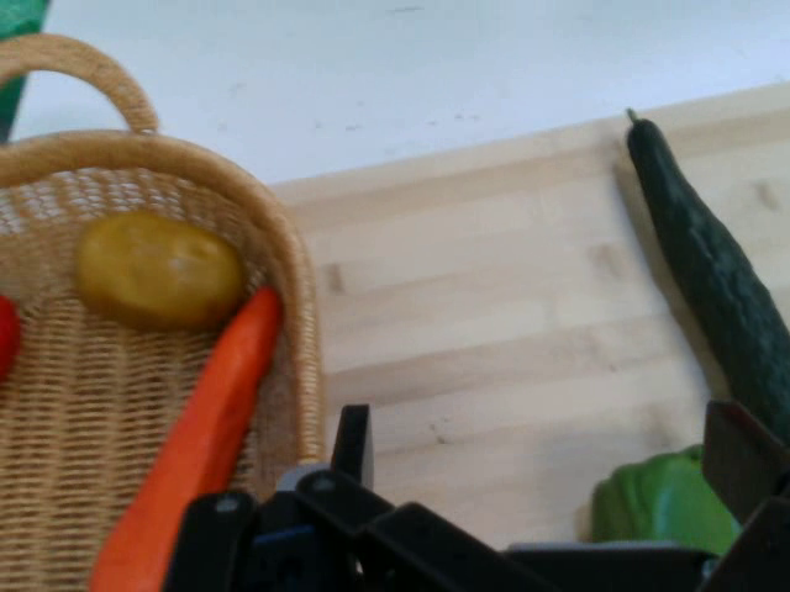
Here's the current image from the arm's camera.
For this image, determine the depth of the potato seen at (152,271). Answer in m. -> 0.369 metres
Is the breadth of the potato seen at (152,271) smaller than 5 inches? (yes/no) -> yes
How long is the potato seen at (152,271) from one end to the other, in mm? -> 85 millimetres
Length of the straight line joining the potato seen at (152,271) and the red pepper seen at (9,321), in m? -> 0.078 metres
